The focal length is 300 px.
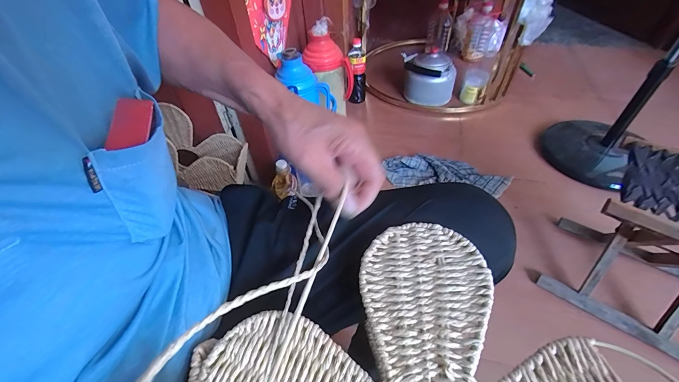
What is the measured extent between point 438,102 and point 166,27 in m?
1.189

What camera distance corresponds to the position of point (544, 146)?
3.687ft

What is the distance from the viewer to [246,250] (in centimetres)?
34.1

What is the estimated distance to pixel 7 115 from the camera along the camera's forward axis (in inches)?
5.91

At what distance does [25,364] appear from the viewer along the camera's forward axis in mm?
176

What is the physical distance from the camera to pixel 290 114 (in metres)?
0.282

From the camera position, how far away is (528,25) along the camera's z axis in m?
1.065

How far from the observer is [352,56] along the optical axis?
48.93 inches

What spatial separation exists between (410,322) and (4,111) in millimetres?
289

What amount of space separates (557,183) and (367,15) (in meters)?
1.034

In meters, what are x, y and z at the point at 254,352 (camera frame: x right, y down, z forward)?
(-0.069, 0.132, 0.244)

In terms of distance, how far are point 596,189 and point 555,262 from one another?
0.325 m

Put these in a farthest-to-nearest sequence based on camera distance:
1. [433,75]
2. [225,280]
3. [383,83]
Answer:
[383,83] > [433,75] > [225,280]

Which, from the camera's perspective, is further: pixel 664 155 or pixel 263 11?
pixel 263 11

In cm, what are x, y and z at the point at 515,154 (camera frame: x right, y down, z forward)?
(67.8, -14.3, 115.5)

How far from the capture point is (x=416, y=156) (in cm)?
106.3

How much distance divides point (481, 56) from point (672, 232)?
133.1cm

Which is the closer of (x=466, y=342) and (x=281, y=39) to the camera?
(x=466, y=342)

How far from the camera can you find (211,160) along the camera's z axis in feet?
2.528

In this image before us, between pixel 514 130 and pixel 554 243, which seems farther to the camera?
pixel 514 130

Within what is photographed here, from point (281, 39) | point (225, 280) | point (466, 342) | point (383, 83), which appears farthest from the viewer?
point (383, 83)

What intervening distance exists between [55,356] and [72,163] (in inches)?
4.90

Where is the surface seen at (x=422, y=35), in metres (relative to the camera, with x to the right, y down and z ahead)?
(0.469, -0.875, 1.689)
